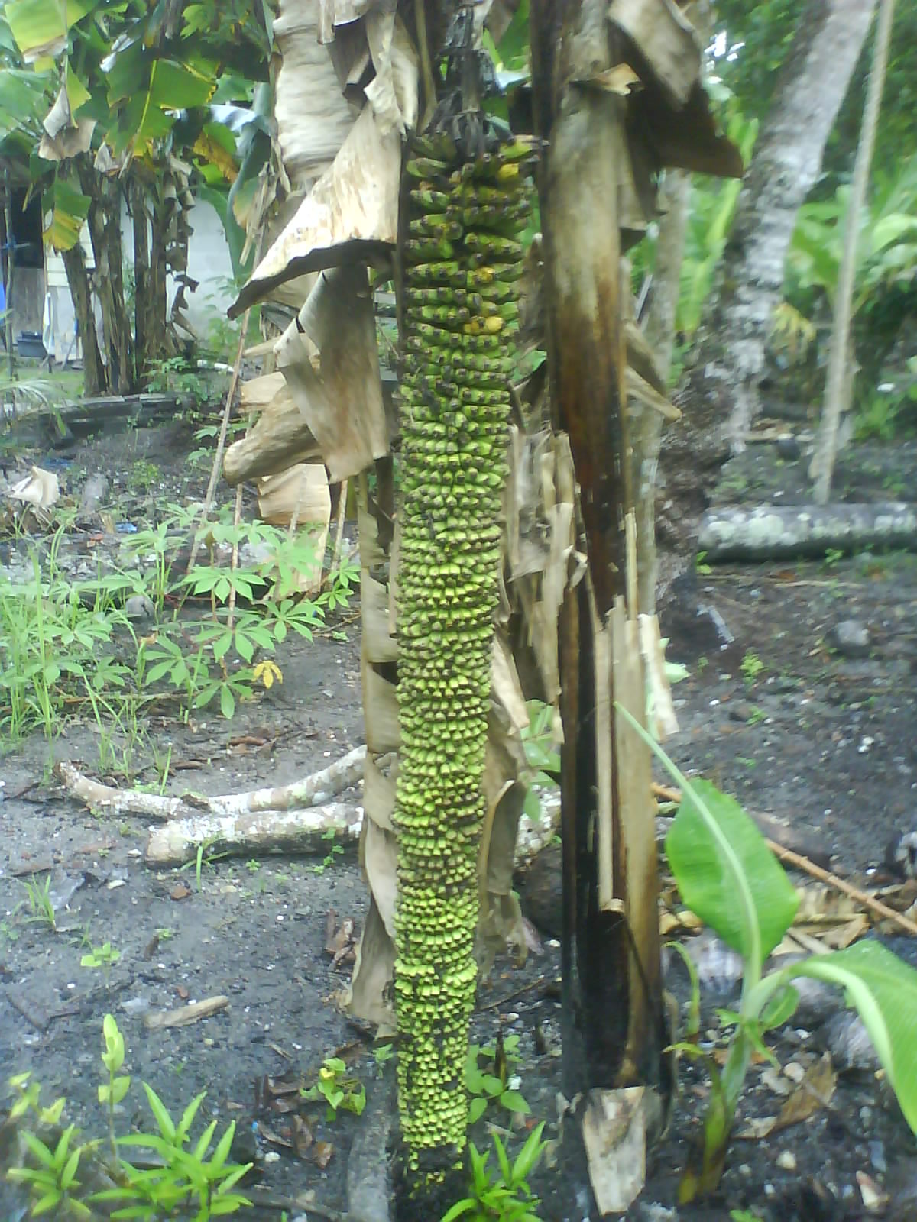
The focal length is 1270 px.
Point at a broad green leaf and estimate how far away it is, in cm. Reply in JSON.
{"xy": [725, 865], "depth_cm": 188.8}
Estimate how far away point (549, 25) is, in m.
1.76
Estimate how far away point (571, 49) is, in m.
1.73
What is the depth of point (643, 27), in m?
1.70
